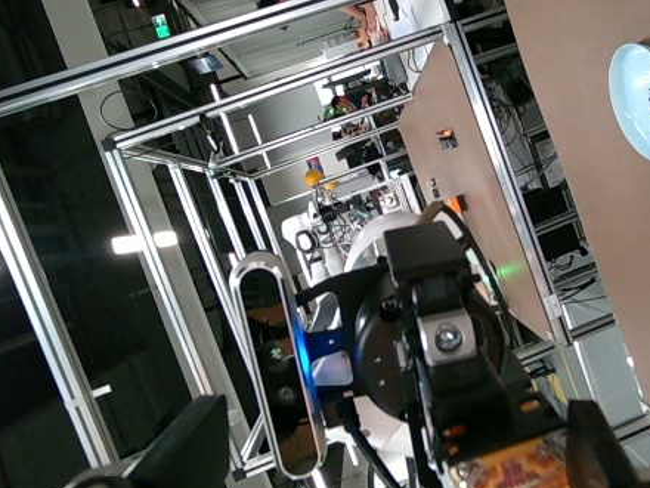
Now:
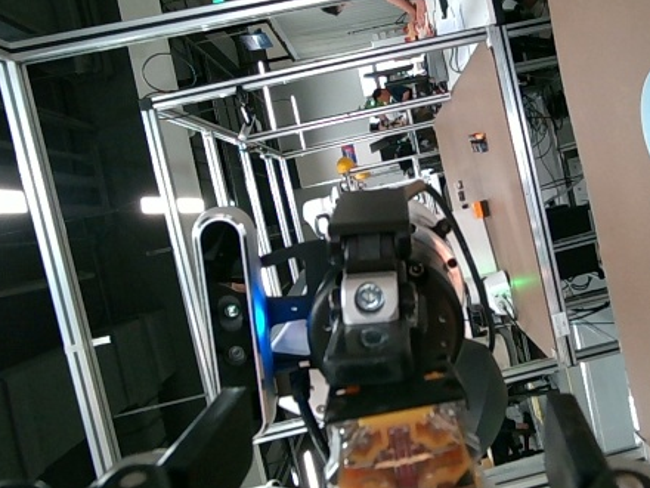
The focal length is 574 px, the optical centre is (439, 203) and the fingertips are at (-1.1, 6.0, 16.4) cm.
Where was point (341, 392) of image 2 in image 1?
[447, 432]
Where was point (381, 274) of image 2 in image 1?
[453, 313]
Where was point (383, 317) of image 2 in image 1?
[464, 354]
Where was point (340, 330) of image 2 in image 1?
[425, 372]
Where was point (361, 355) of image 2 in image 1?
[452, 394]
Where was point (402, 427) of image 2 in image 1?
[515, 459]
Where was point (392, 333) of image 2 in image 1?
[473, 368]
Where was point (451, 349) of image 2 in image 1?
[496, 362]
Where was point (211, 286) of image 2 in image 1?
[254, 332]
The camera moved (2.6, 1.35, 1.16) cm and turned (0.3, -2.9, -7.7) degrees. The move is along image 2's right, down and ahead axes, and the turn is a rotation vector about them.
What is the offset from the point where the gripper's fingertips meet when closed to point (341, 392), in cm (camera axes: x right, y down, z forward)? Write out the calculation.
Match in image 1: (447, 432)
Lens distortion: small
Without the rotation = (447, 432) rotated by (-0.3, 2.9, 7.7) degrees = (445, 437)
Disparity in x = 445 - 341 = 104 px
Pixels from centre = 445 - 439 = 6 px
Depth = (focal length · move right - pixels from centre · move ahead) / disparity = (574 · 2.6 - 6 · 1.16) / 104 = (1492.4 - 6.96) / 104 = 1485.44 / 104 = 14.3 cm
Right of the camera = (x - centre x) · depth / focal length = (341 - 439) · 14.3 / 574 = -2.4 cm
Down from the camera = (y - centre y) · depth / focal length = (392 - 203) · 14.3 / 574 = 4.7 cm
Offset = (right, down, depth) - fingertips = (-2.4, 4.7, 14.3) - (-1.1, 6.0, 16.4) = (-1.3, -1.3, -2.1) cm
Between the fingers? maybe
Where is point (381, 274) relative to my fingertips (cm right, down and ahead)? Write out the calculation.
Match in image 1: (453, 313)
Lens distortion: small
Without the rotation = (453, 313) rotated by (-0.3, 2.9, 7.7) degrees = (467, 319)
Disparity in x = 467 - 381 = 86 px
Pixels from centre = 467 - 439 = 28 px
Depth = (focal length · move right - pixels from centre · move ahead) / disparity = (574 · 2.6 - 28 · 1.16) / 86 = (1492.4 - 32.48) / 86 = 1459.92 / 86 = 17.0 cm
Right of the camera = (x - centre x) · depth / focal length = (381 - 439) · 17.0 / 574 = -1.7 cm
Down from the camera = (y - centre y) · depth / focal length = (274 - 203) · 17.0 / 574 = 2.1 cm
Offset = (right, down, depth) - fingertips = (-1.7, 2.1, 17.0) - (-1.1, 6.0, 16.4) = (-0.6, -3.9, 0.6) cm
Between the fingers? no
